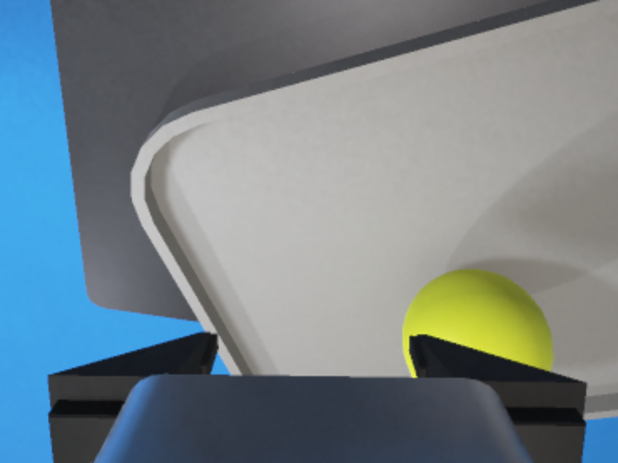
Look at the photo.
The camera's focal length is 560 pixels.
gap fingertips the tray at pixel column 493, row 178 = 140 millimeters.
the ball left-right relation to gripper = Right.
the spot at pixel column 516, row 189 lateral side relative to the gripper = Right.
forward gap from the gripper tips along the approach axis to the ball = 74 millimeters.
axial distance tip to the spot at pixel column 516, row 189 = 107 millimeters.
